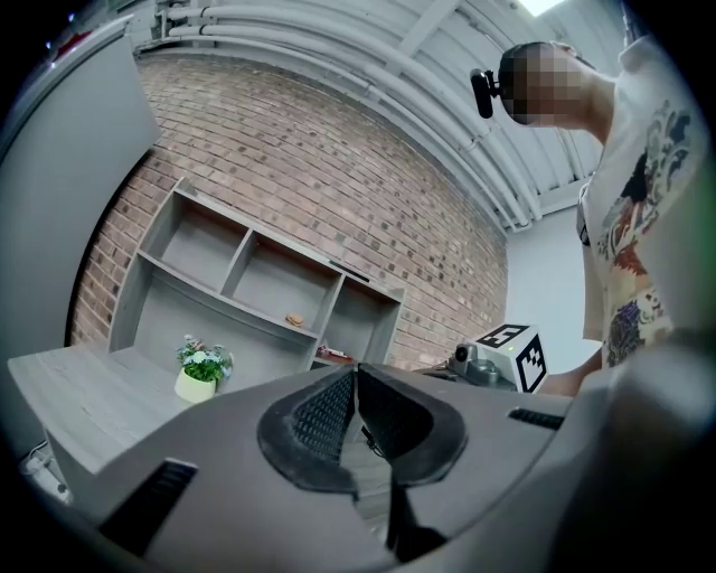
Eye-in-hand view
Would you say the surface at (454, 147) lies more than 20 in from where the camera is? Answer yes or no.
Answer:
Yes
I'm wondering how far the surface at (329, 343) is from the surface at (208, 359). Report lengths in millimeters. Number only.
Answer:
408
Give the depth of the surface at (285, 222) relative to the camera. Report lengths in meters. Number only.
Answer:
0.608
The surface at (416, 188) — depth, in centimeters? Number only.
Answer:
93.8
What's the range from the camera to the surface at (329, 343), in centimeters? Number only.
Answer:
62.0
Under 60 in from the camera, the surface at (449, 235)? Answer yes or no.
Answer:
Yes
